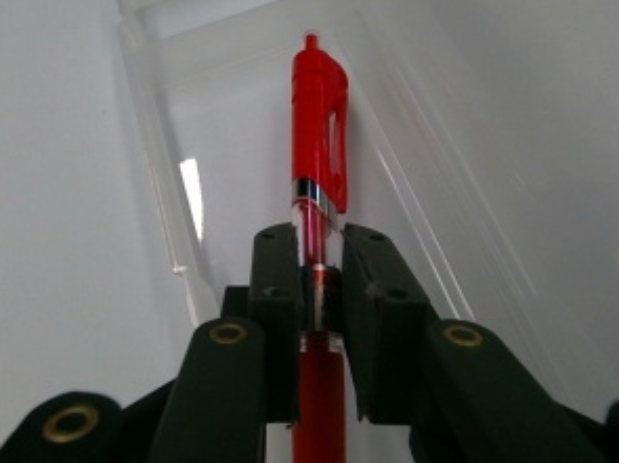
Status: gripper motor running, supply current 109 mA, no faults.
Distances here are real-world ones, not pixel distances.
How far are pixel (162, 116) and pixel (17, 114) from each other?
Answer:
They're about 2.2 in apart.
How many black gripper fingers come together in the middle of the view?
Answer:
two
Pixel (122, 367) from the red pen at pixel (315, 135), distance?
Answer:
Around 3.2 in, point to point.
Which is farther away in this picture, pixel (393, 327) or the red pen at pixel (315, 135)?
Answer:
Probably the red pen at pixel (315, 135).
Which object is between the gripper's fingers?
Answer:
A red pen is between the gripper's fingers.
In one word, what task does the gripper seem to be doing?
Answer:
Grasping
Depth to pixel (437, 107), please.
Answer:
The depth is 5.7 in.
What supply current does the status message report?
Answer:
109 mA
